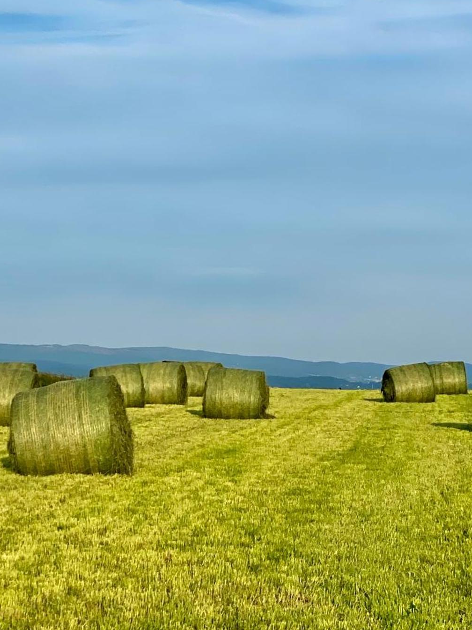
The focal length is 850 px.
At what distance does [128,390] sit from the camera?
97.6ft

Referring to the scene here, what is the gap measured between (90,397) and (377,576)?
745 cm

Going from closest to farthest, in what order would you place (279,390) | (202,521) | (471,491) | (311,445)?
(202,521) → (471,491) → (311,445) → (279,390)

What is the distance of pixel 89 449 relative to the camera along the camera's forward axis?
14150 millimetres

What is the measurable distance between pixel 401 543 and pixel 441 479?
16.3 ft

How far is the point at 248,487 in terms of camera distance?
13.1m

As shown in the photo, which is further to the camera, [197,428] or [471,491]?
[197,428]

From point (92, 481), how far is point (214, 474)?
208cm

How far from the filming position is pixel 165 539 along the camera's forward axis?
9428 millimetres

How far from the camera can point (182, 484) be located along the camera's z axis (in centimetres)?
1336

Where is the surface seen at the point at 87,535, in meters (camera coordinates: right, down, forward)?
(-1.66, 2.45, 9.57)

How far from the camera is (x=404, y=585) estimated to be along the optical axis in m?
7.90

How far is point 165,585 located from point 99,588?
0.58 m

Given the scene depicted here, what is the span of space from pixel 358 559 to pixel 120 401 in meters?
7.06

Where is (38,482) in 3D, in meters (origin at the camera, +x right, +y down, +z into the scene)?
(-3.07, 2.60, 13.32)

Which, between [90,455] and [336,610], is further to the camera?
[90,455]

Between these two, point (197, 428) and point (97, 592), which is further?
point (197, 428)

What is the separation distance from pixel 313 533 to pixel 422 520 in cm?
165

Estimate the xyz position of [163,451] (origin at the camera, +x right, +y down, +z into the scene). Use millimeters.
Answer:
(-1501, 2800, 17667)

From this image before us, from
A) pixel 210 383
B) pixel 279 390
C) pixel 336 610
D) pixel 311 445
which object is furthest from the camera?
pixel 279 390

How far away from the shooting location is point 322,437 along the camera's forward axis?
21000 mm

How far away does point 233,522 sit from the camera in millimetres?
10371

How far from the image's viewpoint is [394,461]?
16.4m
